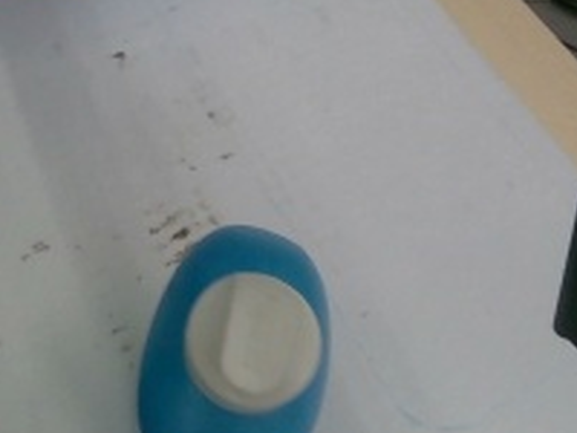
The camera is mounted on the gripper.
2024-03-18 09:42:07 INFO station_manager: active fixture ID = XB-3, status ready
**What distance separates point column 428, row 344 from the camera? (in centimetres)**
37.3

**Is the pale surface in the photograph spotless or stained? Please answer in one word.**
Stained

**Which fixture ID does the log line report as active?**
The active fixture ID is XB-3.

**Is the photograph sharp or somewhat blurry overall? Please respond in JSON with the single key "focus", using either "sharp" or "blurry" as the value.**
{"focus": "blurry"}

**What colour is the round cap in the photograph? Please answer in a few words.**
White or off-white

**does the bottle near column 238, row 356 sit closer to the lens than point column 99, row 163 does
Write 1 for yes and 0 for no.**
1

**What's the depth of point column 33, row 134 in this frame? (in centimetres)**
36.7

